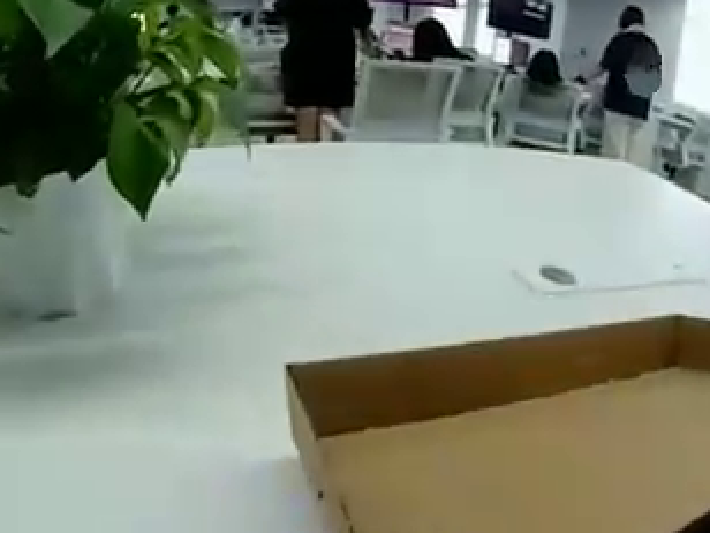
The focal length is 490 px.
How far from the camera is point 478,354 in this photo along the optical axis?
0.870 feet

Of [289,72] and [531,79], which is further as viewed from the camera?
[531,79]

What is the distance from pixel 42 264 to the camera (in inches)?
13.30

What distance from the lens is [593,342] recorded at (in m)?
0.288

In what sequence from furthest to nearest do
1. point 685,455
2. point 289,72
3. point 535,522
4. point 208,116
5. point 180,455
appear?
point 289,72
point 208,116
point 180,455
point 685,455
point 535,522

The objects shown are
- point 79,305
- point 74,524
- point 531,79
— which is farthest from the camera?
point 531,79

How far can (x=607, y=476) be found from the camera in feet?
0.547

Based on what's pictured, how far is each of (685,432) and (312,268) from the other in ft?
1.141

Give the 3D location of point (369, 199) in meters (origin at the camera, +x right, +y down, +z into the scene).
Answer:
(0.020, -0.090, 0.653)

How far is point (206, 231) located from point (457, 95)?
2.284m

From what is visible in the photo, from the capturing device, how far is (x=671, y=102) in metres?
4.655

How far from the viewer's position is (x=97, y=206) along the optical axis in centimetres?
35.1

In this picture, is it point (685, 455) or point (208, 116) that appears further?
point (208, 116)

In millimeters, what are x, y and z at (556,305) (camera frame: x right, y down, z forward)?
(187, 33, 424)

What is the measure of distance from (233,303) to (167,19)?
0.258 meters

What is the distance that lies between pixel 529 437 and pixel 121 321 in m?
0.320

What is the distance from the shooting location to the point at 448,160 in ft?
2.891

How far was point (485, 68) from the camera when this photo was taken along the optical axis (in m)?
2.446

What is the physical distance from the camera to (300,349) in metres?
0.348

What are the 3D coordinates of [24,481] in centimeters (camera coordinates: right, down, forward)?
(-19.7, 11.8, 21.7)

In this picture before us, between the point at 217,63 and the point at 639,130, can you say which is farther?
the point at 639,130

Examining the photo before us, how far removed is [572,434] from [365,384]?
0.111 m

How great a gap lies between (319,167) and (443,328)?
1.564ft
